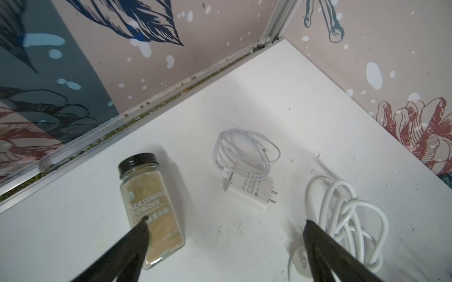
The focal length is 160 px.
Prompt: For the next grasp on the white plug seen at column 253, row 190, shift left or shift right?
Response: right

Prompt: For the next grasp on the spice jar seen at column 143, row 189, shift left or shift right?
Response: left

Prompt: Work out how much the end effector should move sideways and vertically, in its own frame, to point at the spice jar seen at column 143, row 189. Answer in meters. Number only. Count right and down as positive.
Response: (-0.086, 0.034)

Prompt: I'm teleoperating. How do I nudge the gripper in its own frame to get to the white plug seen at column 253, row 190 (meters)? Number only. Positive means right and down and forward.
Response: (0.039, 0.071, 0.102)

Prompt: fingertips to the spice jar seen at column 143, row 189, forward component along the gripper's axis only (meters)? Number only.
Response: 0.065

